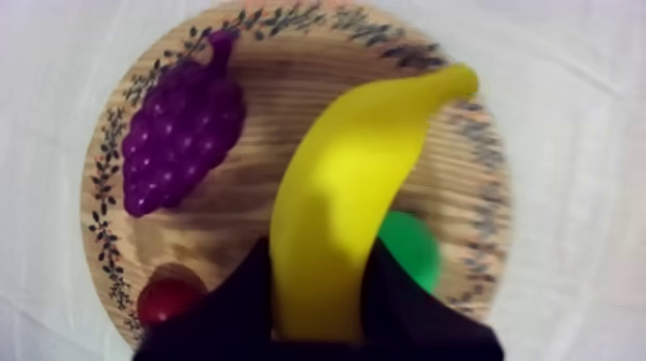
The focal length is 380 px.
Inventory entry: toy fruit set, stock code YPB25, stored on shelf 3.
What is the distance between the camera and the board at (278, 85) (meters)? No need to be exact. 0.23 m
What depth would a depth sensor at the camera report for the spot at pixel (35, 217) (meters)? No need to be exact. 0.24 m
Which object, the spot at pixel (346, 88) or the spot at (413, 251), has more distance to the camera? the spot at pixel (346, 88)
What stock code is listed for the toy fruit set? The stock code listed is YPB25.
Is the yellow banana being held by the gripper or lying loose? It is held between the dark gripper fingers.
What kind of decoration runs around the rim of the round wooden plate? A dark, leafy vine-like pattern runs around the rim.
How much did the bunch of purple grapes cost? Can't tell from the photo.
